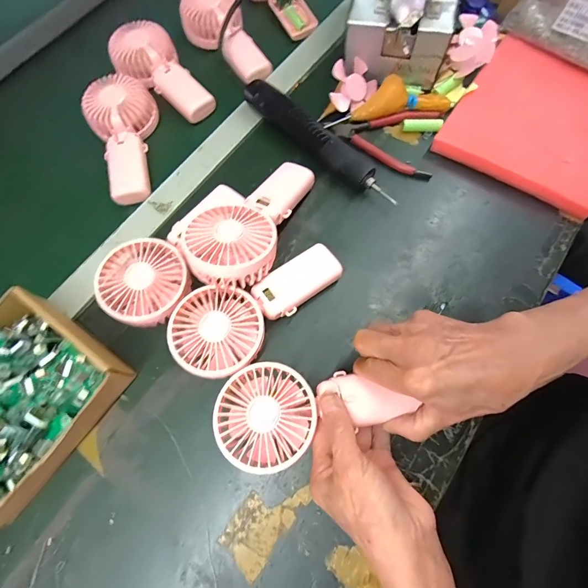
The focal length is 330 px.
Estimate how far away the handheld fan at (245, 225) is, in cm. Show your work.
Edge pixels: (178, 247), (314, 174)
Physical size across the view ≈ 16.4 cm
Size in the image = sqrt((314 - 178)^2 + (247 - 174)^2) = 154 px
Distance = focal length * physical size / size in the image = 330 * 16.4 / 154 = 35.1 cm
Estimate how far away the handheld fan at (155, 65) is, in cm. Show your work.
Edge pixels: (112, 33), (216, 106)
Physical size across the view ≈ 17.6 cm
Size in the image = sqrt((216 - 112)^2 + (106 - 33)^2) = 127 px
Distance = focal length * physical size / size in the image = 330 * 17.6 / 127 = 45.7 cm
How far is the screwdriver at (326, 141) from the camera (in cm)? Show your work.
Edge pixels: (245, 87), (397, 204)
Physical size across the view ≈ 23.8 cm
Size in the image = sqrt((397 - 245)^2 + (204 - 87)^2) = 192 px
Distance = focal length * physical size / size in the image = 330 * 23.8 / 192 = 40.9 cm
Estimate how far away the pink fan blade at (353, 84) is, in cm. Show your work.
Edge pixels: (354, 57), (354, 109)
Physical size across the view ≈ 6.8 cm
Size in the image = 109 - 57 = 52 px
Distance = focal length * physical size / size in the image = 330 * 6.8 / 52 = 43.2 cm
